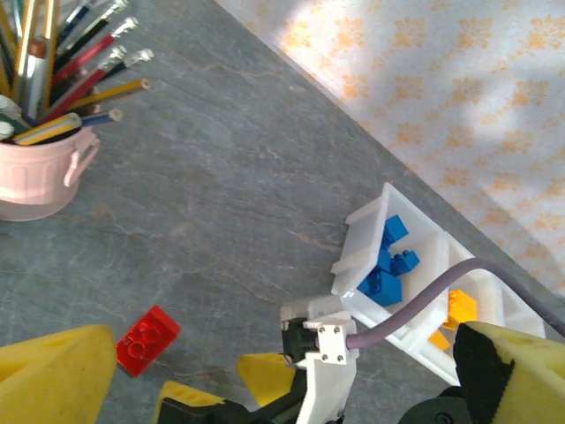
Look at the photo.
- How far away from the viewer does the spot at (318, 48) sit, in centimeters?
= 61.3
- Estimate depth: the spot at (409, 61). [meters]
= 0.586
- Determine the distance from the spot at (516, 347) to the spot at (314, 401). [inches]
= 5.6
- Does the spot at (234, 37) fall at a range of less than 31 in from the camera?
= yes
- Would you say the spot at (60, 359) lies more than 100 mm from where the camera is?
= no
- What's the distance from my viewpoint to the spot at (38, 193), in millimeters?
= 262
